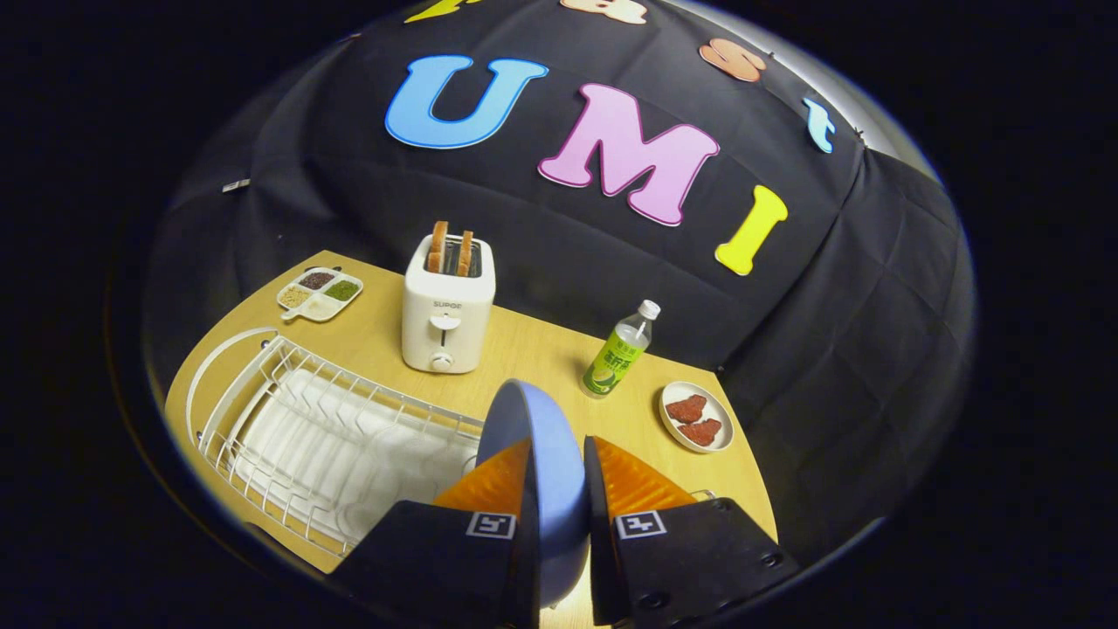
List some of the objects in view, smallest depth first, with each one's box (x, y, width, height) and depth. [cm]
1. white toaster: [402, 234, 93, 140]; 32.5 cm
2. toast slice: [426, 221, 22, 52]; 34.6 cm
3. green labeled plastic bottle: [580, 300, 80, 98]; 41.6 cm
4. pink letter M: [538, 84, 181, 142]; 41.6 cm
5. brown meat piece: [679, 418, 42, 28]; 47.4 cm
6. brown meat piece: [666, 394, 41, 30]; 51.7 cm
7. yellow letter I: [715, 185, 73, 90]; 65.0 cm

